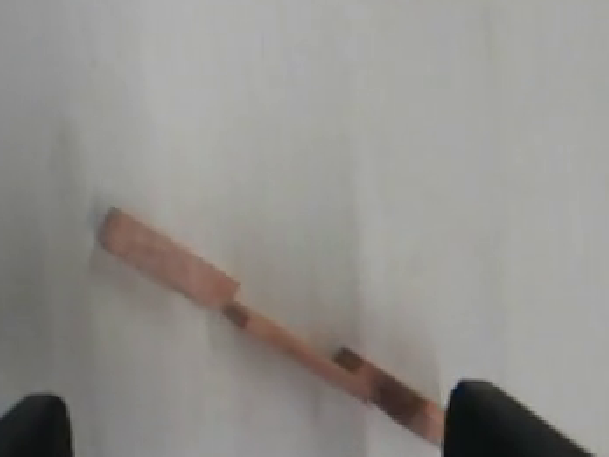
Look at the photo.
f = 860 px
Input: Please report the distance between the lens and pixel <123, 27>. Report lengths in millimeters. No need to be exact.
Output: 149 mm
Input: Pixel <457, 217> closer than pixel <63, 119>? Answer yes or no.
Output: no
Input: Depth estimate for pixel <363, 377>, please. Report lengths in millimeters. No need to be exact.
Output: 166 mm
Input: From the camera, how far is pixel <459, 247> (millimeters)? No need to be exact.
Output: 171 mm
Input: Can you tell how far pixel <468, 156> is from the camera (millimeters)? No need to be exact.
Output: 170 mm
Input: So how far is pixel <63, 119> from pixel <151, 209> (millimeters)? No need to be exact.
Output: 22 mm
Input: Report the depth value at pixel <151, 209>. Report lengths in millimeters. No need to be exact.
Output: 152 mm
